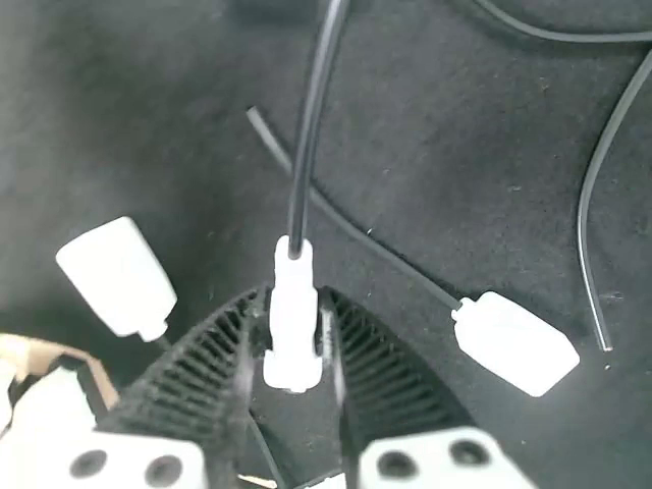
Q: If I drew a straight line from point 413,455 to the white two-prong plug near 291,269, how long would it be? Give it in inches. Number only.
A: 2.3
Q: How far away from the viewer does the white two-prong plug near 291,269 sit? Give it in inches. Number only.
A: 4.8
Q: is point 107,347 nearer to camera compared to point 428,249
A: no
Q: What's the depth of point 413,455 in this frame? Give it in inches. Number only.
A: 3.0
Q: What's the distance from my viewpoint to point 599,342? Give it in inches. Number only.
A: 9.0
Q: which of point 252,316 and point 119,120 does the camera see from farther away
A: point 119,120
